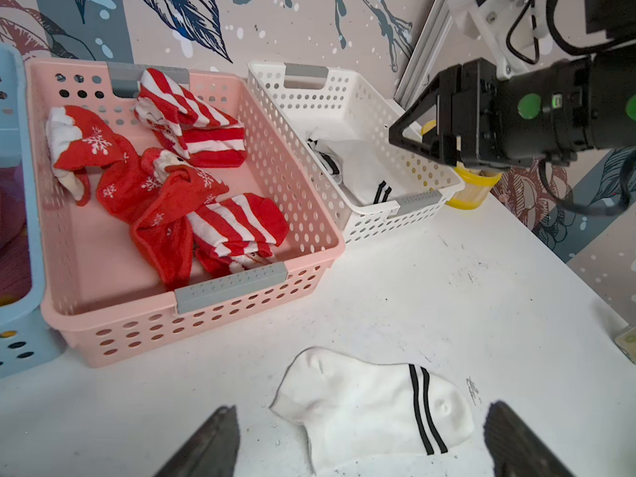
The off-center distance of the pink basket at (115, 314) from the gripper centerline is 146 millimeters to the left.
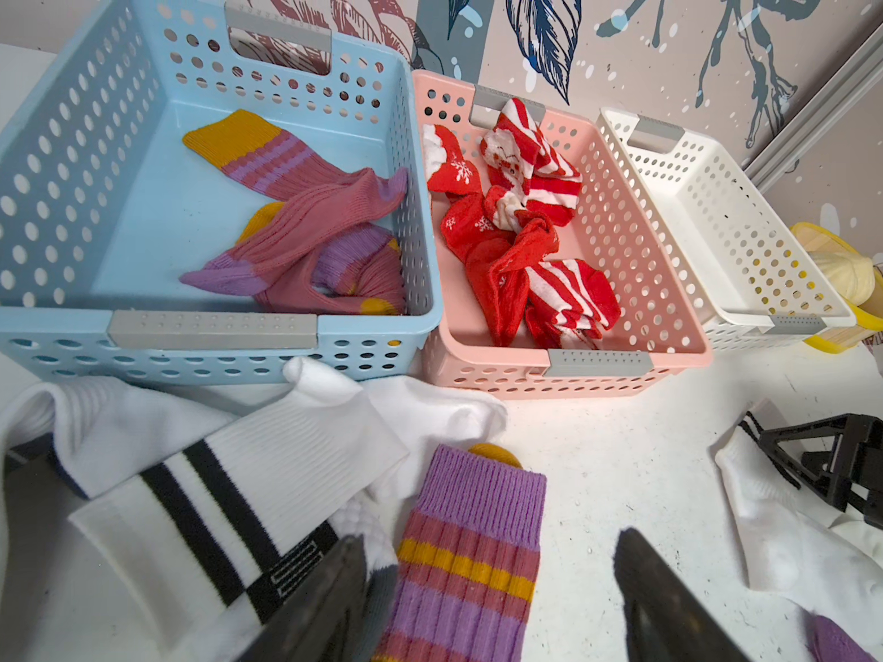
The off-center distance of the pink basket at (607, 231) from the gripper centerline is 126 millimeters to the right.
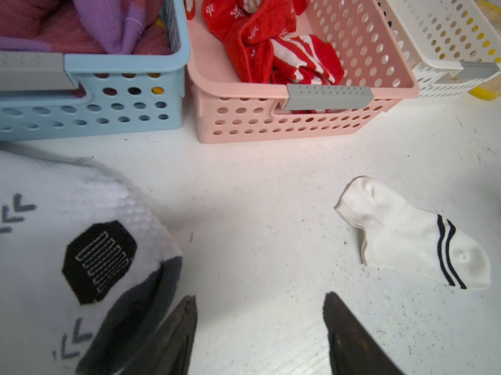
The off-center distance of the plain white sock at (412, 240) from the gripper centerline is 177 millimeters to the right.
